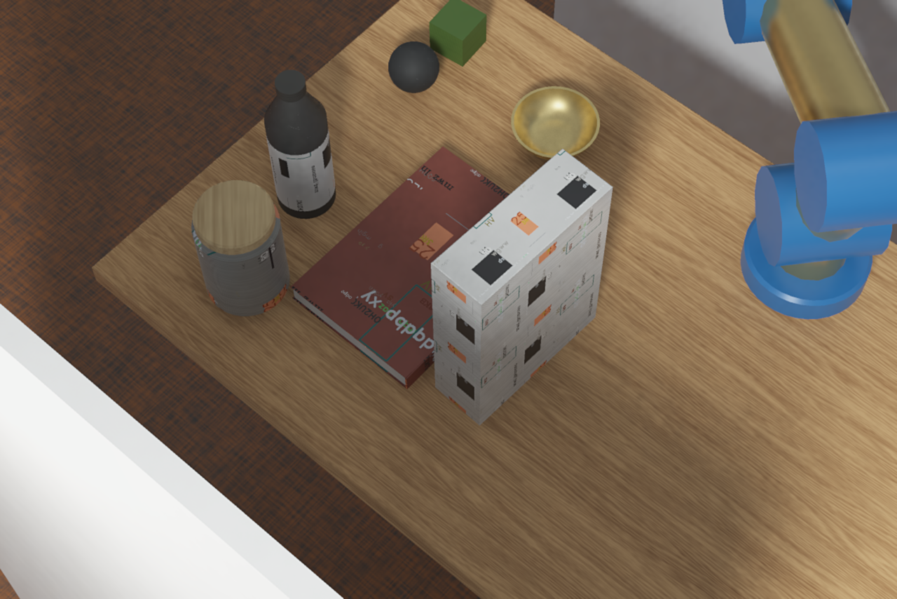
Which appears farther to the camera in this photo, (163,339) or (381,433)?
(163,339)

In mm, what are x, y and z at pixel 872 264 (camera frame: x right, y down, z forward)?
(442, -37, 1722)

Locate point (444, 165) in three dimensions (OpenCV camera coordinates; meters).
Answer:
(-0.004, -0.143, 1.763)

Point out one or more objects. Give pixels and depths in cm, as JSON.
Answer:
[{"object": "bottle", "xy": [299, 149], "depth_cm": 164.9}, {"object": "box", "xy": [518, 285], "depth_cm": 146.7}]

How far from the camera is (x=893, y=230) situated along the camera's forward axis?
82.81 inches

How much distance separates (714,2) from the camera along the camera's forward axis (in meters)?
2.041

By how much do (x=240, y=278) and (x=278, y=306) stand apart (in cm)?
8.6

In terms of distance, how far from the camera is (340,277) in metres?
1.693

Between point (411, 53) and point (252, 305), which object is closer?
point (252, 305)

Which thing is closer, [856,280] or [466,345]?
[466,345]

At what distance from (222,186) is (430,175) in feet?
0.803

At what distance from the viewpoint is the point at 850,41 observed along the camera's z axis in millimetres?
1564

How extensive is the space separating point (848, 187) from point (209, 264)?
0.615m

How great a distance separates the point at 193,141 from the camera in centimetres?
262.4

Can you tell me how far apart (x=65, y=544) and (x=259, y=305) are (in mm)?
347

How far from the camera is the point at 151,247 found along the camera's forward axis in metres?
1.741

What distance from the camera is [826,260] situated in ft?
5.335

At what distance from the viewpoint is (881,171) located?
4.658ft
